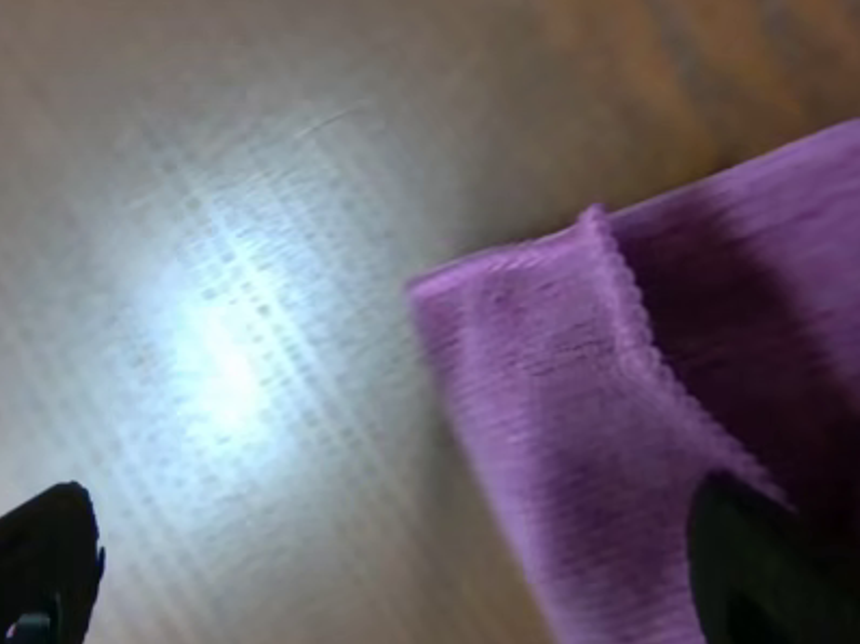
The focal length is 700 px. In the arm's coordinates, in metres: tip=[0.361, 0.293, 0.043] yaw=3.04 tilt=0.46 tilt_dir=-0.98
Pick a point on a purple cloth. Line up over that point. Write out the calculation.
Purple cloth: pixel (796, 327)
Where the gripper would land: (454, 431)
Gap right in the picture ~ 0.059 m
Gap up in the picture ~ 0.025 m
Picture right, in the arm's axes = (cos(yaw), sin(yaw)) = (cos(3.04), sin(3.04)) = (-0.995, 0.101)
Picture up, in the arm's axes = (-sin(yaw), cos(yaw)) = (-0.101, -0.995)
Move = gap right * picture right + gap up * picture up = 0.059 * (-0.995, 0.101) + 0.025 * (-0.101, -0.995) = (-0.061, -0.019) m
Target = tip + move = (0.361, 0.293) + (-0.061, -0.019) = (0.300, 0.274) m
Length of the move = sqrt((-0.061)**2 + (-0.019)**2) = 0.064 m
Lined up to begin with (within 0.02 m)? 0.064 >= 0.02, so no
